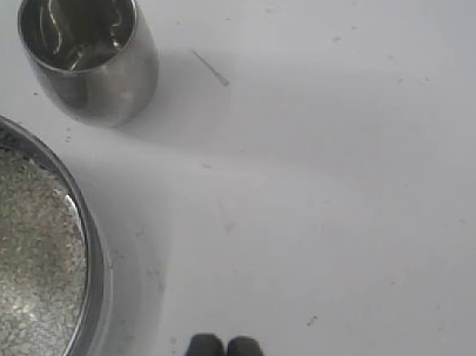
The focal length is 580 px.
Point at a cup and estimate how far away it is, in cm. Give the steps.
Position in the image: (84, 45)
Endpoints: (29, 59), (158, 59)
Apparent span = 158 - 29 = 129 px
Actual span: about 8.5 cm
Distance from the camera = focal length * actual span / apparent span = 580 * 8.5 / 129 = 38.2 cm
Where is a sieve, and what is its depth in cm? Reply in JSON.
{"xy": [95, 286], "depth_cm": 35.8}
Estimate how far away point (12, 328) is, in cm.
37.9
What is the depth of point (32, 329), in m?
0.379
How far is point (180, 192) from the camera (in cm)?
40.3
